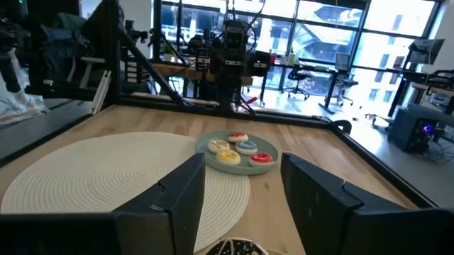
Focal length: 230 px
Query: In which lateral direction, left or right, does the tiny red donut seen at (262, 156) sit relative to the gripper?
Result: Right
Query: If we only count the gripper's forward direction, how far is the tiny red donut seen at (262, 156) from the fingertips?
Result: 33 cm
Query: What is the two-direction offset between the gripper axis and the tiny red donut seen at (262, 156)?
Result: Right: 6 cm, down: 17 cm
